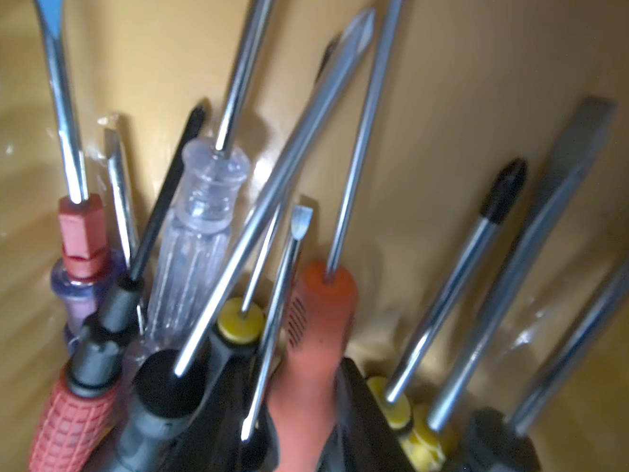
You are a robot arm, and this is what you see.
Question: In the camera's view, would moving the gripper a little to the right bring it sideways nearer to the red handle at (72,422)?
Answer: no

Question: Of the gripper's right or left sides in the wrist camera view, which one has the red handle?
Answer: left

